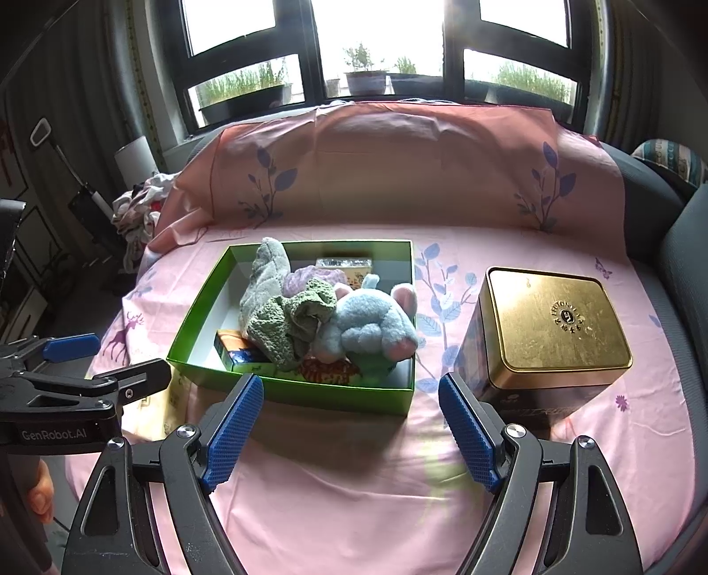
<question>To bring the gold-lidded tin at (544, 344) to the middle of the view, should the image content be dragged right or left?
A: left B: right</question>
<answer>A</answer>
<question>Suppose you stand behind the camera facing the same way. Which shoulder, right or left, is the gold-lidded tin at (544, 344) closer to?
A: left B: right</question>
<answer>B</answer>
